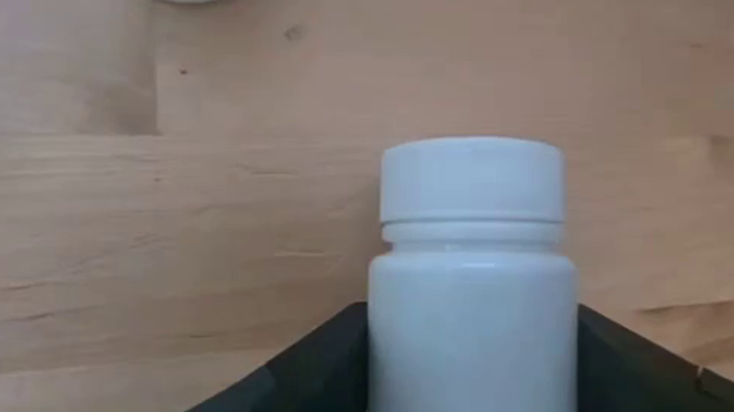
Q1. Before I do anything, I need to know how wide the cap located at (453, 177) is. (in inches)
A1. ~0.5 in.

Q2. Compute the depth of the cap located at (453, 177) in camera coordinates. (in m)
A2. ~0.082 m.

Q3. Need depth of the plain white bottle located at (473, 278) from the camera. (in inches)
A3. ~3.1 in.

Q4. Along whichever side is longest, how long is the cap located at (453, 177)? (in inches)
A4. ~1.3 in.

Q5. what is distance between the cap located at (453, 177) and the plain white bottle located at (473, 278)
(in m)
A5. ~0.017 m.

